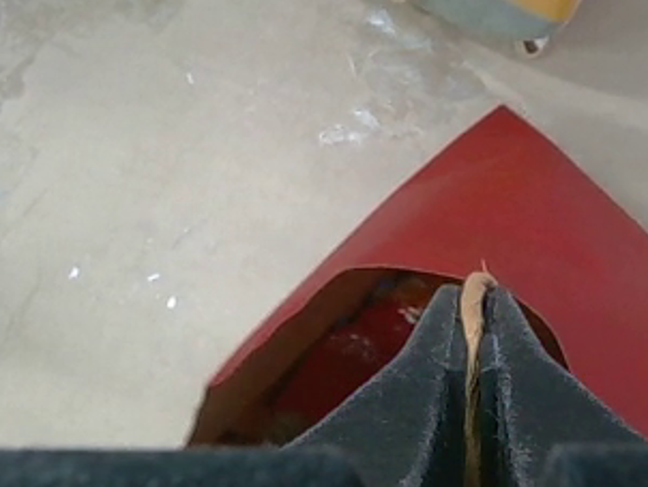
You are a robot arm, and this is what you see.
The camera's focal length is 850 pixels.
Can you tell how far the spot at pixel 65,183 is from the camera, in centimetres?

About 60.9 centimeters

How far is the spot at pixel 127,376 from where the picture was taken, in centimetres?

About 56.5 centimeters

depth of the spot at pixel 258,16
In centimetres, please.

About 60.7 centimeters

What's the distance between the spot at pixel 170,355 and the spot at pixel 65,183, in centimetres?

About 14.4 centimeters

Can you tell how far the spot at pixel 524,365 is from the camera, in centimetres?

About 10.2 centimeters

Work out how far the spot at pixel 348,436 is from the camera's viewpoint. In centimetres, please.

About 8.4 centimeters

How far does the camera sit from the spot at pixel 170,355, in centimetres?

About 56.1 centimeters

What's the z-distance of the spot at pixel 224,322 from the camera, in centimetres?

About 55.8 centimeters

